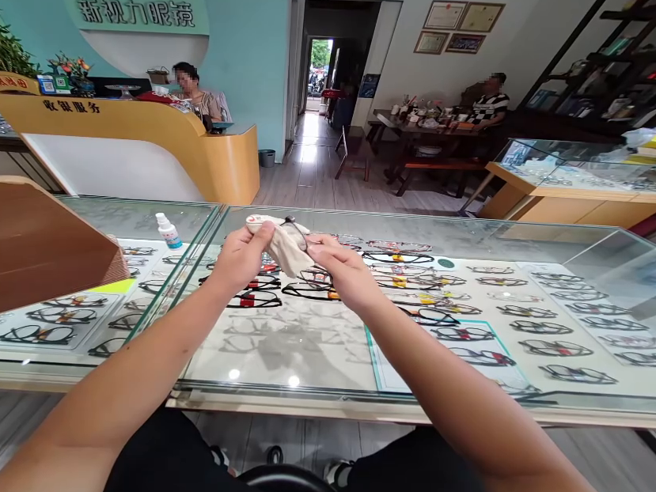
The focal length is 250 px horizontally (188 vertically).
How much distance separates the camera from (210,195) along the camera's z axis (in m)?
1.895

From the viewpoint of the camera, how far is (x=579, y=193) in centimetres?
192.9

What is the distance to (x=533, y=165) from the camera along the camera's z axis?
2149 millimetres

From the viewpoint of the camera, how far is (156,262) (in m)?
0.713

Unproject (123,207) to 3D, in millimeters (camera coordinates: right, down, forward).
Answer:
(-851, -210, 896)

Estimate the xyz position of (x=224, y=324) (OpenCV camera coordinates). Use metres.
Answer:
(-0.257, 0.256, 0.589)

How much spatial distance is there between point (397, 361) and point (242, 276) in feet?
0.731

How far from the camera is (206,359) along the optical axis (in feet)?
1.686

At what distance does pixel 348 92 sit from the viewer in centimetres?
511.5

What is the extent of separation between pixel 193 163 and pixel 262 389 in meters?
1.887

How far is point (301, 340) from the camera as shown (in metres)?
0.591

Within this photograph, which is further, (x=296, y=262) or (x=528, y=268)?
(x=528, y=268)

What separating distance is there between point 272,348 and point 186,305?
0.367 meters

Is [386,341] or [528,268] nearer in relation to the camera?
[386,341]

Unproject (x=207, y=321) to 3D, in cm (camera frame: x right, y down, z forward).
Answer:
(-14.5, 11.9, 28.1)

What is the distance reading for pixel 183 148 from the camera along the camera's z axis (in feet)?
5.127

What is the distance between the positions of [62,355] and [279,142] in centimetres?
332.8

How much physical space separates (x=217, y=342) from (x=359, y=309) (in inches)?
16.67

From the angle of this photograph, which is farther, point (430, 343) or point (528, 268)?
point (528, 268)

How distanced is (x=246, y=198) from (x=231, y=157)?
1.753 ft

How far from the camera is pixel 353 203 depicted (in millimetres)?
2548
